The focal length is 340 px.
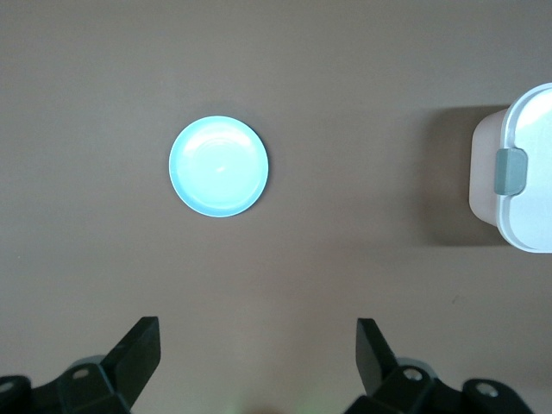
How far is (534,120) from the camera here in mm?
450

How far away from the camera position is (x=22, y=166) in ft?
2.133

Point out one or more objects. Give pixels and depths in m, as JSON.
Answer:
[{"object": "blue plate", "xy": [218, 165], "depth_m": 0.628}, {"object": "white box", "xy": [517, 168], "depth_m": 0.459}]

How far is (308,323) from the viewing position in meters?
0.674

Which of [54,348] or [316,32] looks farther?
[54,348]

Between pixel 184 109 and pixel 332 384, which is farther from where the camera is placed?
pixel 332 384

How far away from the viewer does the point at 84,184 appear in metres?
0.651

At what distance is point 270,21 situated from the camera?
0.592 meters

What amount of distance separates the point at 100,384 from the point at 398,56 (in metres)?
0.648

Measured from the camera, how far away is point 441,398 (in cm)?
10.0

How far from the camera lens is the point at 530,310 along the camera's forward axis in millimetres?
650

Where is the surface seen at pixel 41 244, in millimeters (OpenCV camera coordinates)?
(-481, 69, 673)

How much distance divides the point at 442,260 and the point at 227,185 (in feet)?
1.435

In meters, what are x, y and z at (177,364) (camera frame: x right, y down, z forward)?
(-0.214, 0.324, 0.700)

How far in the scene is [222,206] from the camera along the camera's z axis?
0.640m

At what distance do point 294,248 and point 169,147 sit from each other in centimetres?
30.7

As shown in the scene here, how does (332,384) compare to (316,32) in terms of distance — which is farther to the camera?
(332,384)

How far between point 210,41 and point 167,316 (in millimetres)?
541
